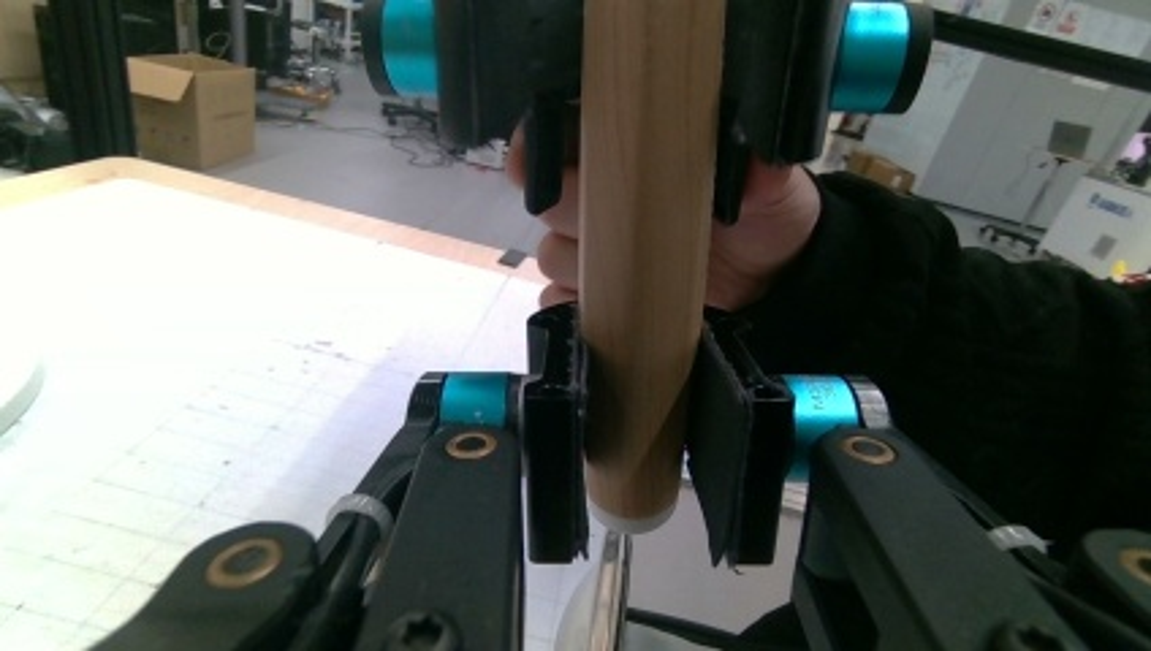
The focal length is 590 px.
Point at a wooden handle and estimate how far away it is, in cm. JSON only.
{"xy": [652, 39], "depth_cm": 7.4}
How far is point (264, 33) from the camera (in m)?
3.244
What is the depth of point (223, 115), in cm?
239.6
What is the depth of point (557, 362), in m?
0.086
